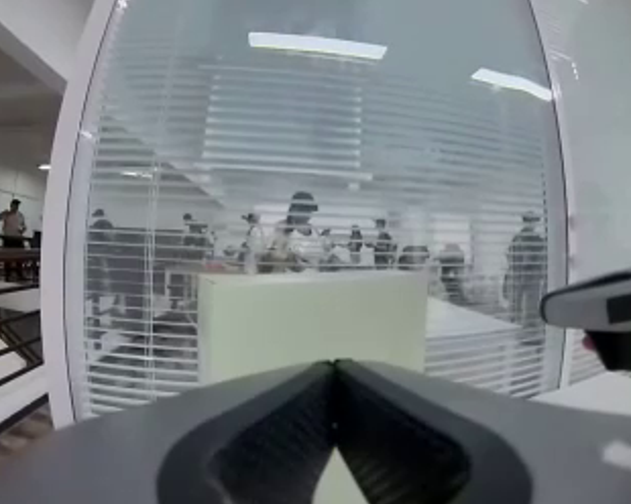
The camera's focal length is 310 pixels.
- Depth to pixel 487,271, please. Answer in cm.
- Approx. 59.1 cm.
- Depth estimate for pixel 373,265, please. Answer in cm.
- Approx. 56.6 cm.
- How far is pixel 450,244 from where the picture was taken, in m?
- Approx. 0.580 m.
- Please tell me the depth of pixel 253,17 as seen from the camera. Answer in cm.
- Approx. 51.1 cm.
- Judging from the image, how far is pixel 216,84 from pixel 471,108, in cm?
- Approx. 53.0 cm.
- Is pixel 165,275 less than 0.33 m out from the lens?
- No.
